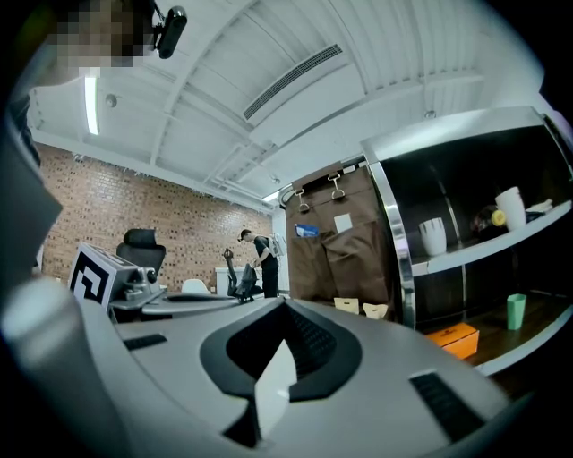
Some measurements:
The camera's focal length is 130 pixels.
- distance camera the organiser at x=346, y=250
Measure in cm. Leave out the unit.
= 24.5
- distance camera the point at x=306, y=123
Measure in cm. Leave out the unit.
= 164.5
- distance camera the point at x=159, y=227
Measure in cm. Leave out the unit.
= 199.1
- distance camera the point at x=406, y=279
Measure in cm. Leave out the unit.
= 19.0
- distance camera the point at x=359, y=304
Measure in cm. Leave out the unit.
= 24.4
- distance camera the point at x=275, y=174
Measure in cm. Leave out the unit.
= 298.7
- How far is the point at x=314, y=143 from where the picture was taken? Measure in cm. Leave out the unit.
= 232.1
